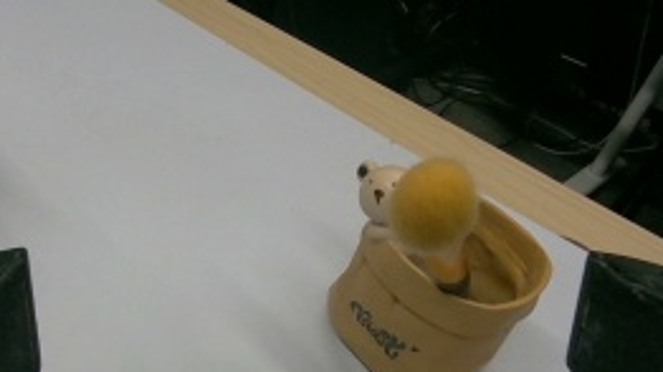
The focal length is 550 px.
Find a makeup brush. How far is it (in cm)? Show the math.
Location: (431, 213)
Endpoints: (387, 218), (472, 229)
Span in the image = √((472 − 387)² + (229 − 218)²) = 86 px
True span ≈ 2.1 cm
Distance = focal length × true span ÷ span in the image = 550 × 2.1 ÷ 86 = 13.4 cm
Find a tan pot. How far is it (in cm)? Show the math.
Location: (423, 335)
Endpoints: (374, 236), (500, 346)
Span in the image = √((500 − 374)² + (346 − 236)²) = 167 px
True span ≈ 7.0 cm
Distance = focal length × true span ÷ span in the image = 550 × 7.0 ÷ 167 = 23.1 cm
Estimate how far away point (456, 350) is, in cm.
22.9
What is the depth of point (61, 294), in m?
0.29
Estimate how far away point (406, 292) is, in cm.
22.7
